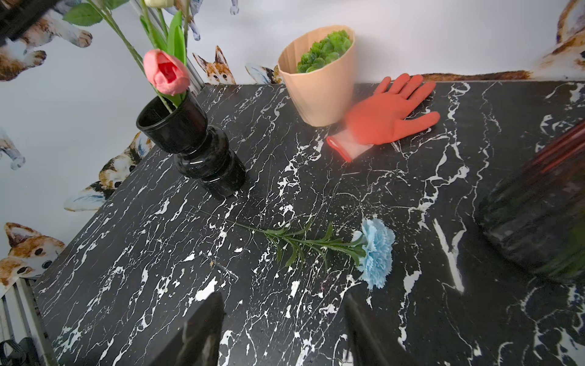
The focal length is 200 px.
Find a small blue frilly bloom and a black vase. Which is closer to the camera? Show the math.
Small blue frilly bloom: at (374, 267), depth ≈ 21.6 cm
Black vase: at (206, 160), depth ≈ 33.9 cm
Comparison: 21.6 < 33.9
Answer: small blue frilly bloom
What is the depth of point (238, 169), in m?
0.400
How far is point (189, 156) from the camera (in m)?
0.333
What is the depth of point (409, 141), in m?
0.333
